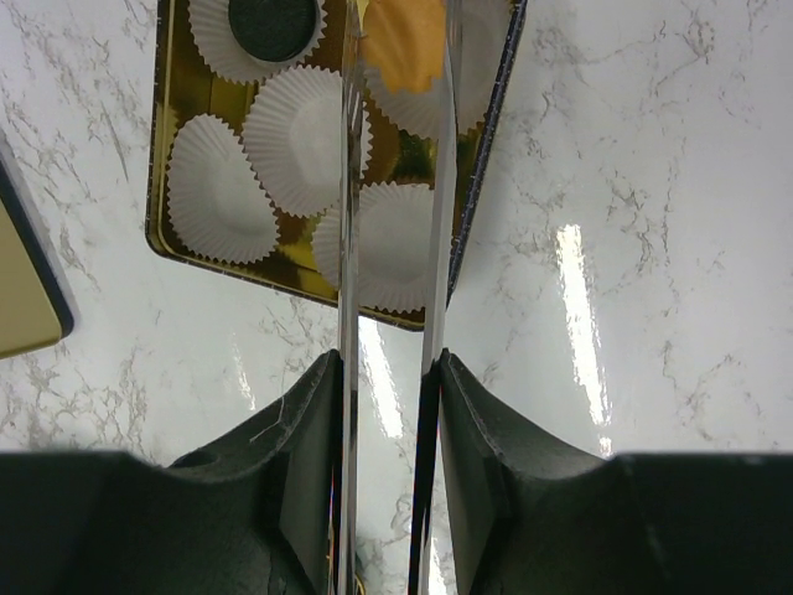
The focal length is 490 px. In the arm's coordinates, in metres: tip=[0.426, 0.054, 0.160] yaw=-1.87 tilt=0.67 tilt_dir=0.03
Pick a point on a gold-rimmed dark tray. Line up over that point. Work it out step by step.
Gold-rimmed dark tray: at (188, 92)
Going straight down, the gripper lands at: (452, 275)
Offset right in the picture ≈ -0.137 m
Offset up in the picture ≈ 0.103 m
Picture right, in the arm's axes = (cos(yaw), sin(yaw)) = (cos(-1.87), sin(-1.87)) = (-0.295, -0.956)
Picture up, in the arm's axes = (-sin(yaw), cos(yaw)) = (0.956, -0.295)
Move = offset right · picture right + offset up · picture up = -0.137 · (-0.295, -0.956) + 0.103 · (0.956, -0.295) = (0.139, 0.101) m
Target = tip + move = (0.426, 0.054) + (0.139, 0.101) = (0.565, 0.155) m
Distance to move = √(0.139² + 0.101²) = 0.172 m
Lined up to begin with (within 0.02 m)? 0.172 ≥ 0.02, so no
